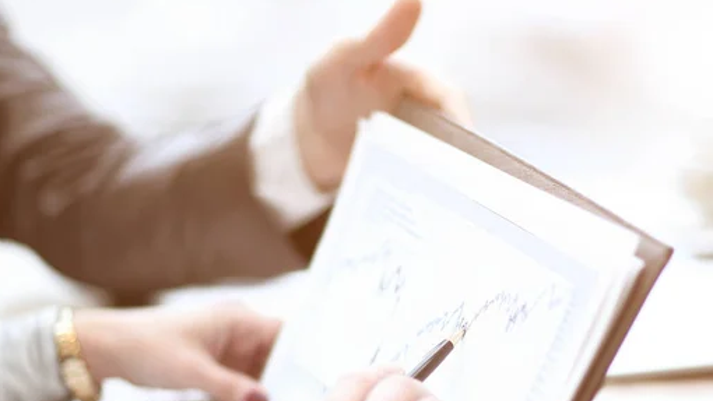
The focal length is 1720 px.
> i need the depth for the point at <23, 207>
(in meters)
The point at <23, 207> appears at a camera distance of 1.450 m.
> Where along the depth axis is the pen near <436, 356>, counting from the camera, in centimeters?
Seen from the camera, the pen near <436, 356> lies at a depth of 92.6 cm.
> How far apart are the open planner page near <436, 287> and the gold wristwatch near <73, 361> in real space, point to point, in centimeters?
Straight-line distance, the open planner page near <436, 287> to the gold wristwatch near <73, 361>: 28.5 cm.
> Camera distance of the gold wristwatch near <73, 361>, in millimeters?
The gold wristwatch near <73, 361> has a depth from the camera of 1134 mm.
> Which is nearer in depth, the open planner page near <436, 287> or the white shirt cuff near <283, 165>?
Depth-wise, of the open planner page near <436, 287> and the white shirt cuff near <283, 165>, the nearer is the open planner page.
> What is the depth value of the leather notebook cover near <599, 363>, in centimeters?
In this image, the depth of the leather notebook cover near <599, 363> is roughly 85.5 cm.
